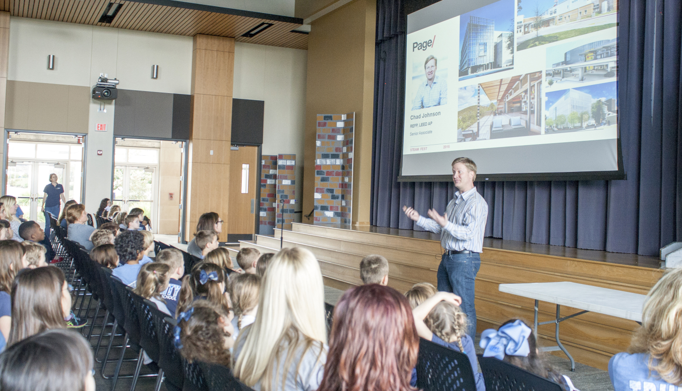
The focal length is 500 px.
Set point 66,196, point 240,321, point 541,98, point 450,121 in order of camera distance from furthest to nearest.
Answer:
point 66,196
point 450,121
point 541,98
point 240,321

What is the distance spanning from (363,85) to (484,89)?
2.65 m

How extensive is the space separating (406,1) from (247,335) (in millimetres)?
7338

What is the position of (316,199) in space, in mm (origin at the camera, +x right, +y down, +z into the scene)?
(-422, 75, 8836)

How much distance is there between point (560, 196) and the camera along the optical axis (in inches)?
218

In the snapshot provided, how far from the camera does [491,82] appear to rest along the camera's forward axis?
615 centimetres

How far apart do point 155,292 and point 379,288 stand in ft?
6.97

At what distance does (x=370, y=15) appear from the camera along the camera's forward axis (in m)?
8.45

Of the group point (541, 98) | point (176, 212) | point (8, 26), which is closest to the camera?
point (541, 98)

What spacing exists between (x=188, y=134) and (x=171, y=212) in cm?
409

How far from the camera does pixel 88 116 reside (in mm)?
9758

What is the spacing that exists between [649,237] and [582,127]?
48.2 inches

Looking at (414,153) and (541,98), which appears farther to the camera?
(414,153)

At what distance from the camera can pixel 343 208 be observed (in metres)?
8.69

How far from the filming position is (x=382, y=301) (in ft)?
4.06

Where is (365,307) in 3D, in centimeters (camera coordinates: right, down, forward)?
(6, 27, 123)

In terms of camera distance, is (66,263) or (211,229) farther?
(66,263)

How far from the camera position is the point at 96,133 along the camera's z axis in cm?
980

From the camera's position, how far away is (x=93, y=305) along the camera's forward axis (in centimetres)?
550

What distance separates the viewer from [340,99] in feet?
29.4

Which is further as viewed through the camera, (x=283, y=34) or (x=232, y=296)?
(x=283, y=34)

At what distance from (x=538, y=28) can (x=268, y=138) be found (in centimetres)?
659

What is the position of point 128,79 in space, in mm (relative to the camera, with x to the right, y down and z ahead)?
(-4230, -2302, 10008)
